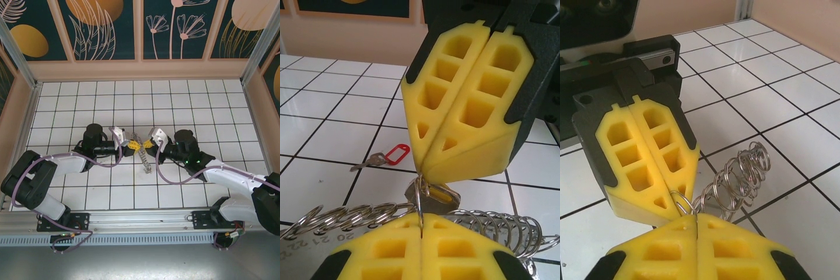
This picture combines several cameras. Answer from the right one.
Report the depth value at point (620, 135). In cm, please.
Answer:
11.5cm
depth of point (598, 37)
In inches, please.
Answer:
4.3in
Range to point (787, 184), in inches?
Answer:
11.7in
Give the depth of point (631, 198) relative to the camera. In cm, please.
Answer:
10.1cm
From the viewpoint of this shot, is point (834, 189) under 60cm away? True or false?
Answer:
true
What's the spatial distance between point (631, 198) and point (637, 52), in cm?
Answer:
8.9cm
